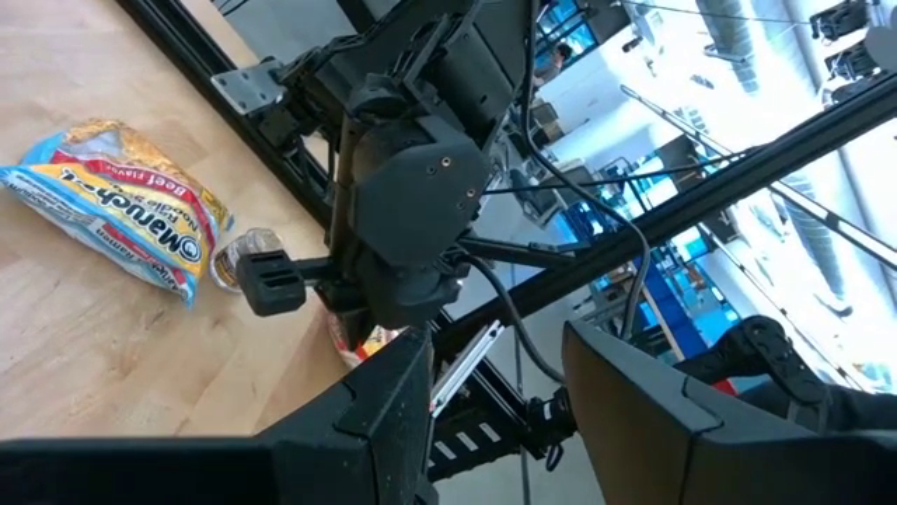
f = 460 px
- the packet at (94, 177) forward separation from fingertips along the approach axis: 20.7 cm
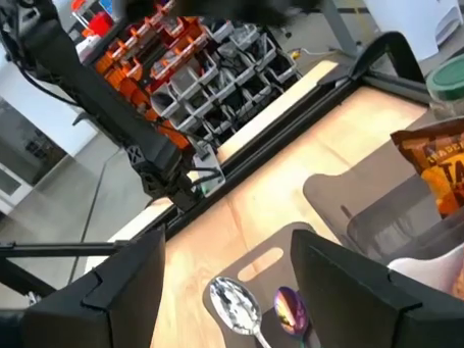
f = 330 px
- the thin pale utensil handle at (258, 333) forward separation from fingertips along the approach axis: 15.6 cm
